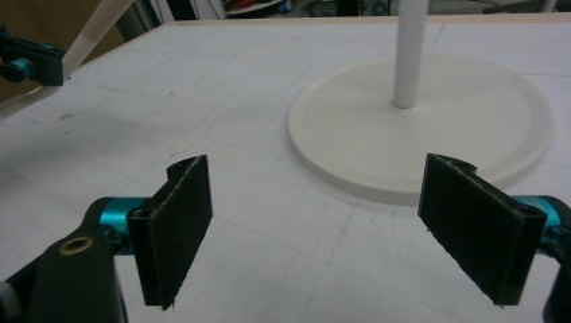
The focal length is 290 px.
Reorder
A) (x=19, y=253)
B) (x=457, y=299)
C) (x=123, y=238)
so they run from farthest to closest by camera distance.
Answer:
1. (x=19, y=253)
2. (x=457, y=299)
3. (x=123, y=238)

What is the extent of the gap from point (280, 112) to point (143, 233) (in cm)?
25.1

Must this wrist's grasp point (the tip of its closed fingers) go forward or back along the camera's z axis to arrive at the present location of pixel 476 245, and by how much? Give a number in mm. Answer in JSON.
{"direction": "back", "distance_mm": 35}

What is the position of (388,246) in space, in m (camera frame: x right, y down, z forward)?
(0.061, 0.051, 0.173)

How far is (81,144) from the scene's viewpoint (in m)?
0.34

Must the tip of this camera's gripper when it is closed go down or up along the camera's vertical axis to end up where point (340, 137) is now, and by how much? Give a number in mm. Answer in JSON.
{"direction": "up", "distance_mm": 25}

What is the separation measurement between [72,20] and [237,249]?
2084 mm

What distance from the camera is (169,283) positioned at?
71 millimetres

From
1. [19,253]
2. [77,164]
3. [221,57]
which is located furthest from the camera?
[221,57]

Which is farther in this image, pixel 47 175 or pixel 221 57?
pixel 221 57

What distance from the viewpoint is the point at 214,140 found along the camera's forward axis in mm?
289

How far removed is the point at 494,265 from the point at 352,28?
0.44m

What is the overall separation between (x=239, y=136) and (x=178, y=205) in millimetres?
212

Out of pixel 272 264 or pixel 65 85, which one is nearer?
pixel 272 264

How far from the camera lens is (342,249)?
7.00 inches

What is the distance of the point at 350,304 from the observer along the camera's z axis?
154mm

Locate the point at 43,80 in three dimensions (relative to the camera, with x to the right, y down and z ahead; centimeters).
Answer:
(-20.4, -6.9, 24.5)

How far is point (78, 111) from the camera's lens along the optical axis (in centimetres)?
41.4

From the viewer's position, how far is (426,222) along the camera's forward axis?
104 millimetres

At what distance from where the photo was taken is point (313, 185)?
0.22 meters

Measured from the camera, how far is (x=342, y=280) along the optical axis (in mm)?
164

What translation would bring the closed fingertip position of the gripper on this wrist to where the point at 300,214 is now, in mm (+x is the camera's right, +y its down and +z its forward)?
(2, 30, 90)

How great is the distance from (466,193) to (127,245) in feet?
0.29

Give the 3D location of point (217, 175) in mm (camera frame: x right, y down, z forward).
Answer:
(-58, 12, 249)

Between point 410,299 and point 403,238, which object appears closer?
point 410,299

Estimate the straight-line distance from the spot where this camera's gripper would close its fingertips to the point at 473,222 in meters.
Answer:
0.06

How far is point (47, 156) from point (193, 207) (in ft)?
1.14
